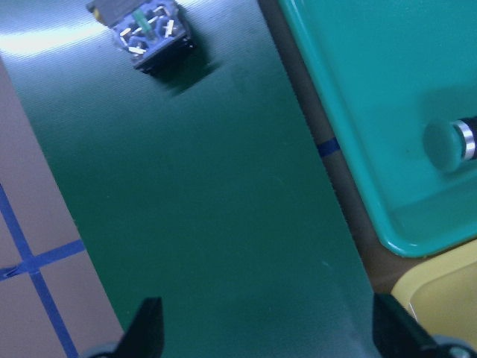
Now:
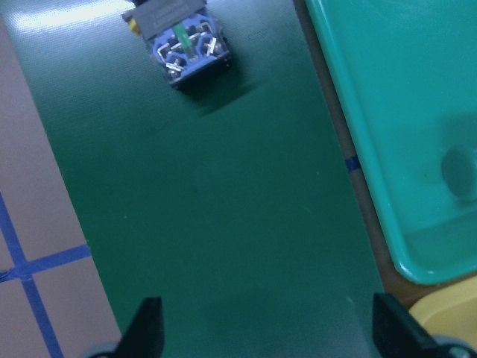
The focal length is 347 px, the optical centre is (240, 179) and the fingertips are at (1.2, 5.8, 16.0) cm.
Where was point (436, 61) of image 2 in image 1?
[411, 39]
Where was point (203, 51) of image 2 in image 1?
[161, 33]
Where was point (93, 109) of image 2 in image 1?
[71, 98]
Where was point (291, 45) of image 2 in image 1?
[249, 23]
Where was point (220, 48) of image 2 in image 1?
[177, 29]
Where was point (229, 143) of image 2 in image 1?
[199, 122]
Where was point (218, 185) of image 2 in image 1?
[193, 164]
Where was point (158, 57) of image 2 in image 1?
[121, 42]
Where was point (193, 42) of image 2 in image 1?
[152, 26]
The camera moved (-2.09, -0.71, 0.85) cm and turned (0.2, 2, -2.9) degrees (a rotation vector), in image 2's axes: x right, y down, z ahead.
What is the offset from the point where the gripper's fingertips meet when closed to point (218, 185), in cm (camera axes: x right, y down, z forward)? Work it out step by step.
Match in image 1: (193, 164)
Lens distortion: small
Corrected for the turn = (193, 164) rotated by (-0.2, -2, 2.9) degrees = (181, 162)
Shift in x = 181 - 218 = -37 px
Pixels from centre = 181 - 240 = -59 px
Depth = (focal length · move right - pixels from centre · move ahead) / shift = (347 · (-2.09) - (-59) · 0.85) / (-37) = (-725.23 - (-50.15)) / (-37) = -675.08 / (-37) = 18.2 cm
Right of the camera = (x - centre x) · depth / focal length = (218 - 240) · 18.2 / 347 = -1.2 cm
Down from the camera = (y - centre y) · depth / focal length = (185 - 179) · 18.2 / 347 = 0.3 cm
From the fingertips = (right, down, depth) - fingertips = (-1.2, 0.3, 18.2) - (1.2, 5.8, 16.0) = (-2.4, -5.5, 2.2) cm
Is that point where the fingertips would close? no
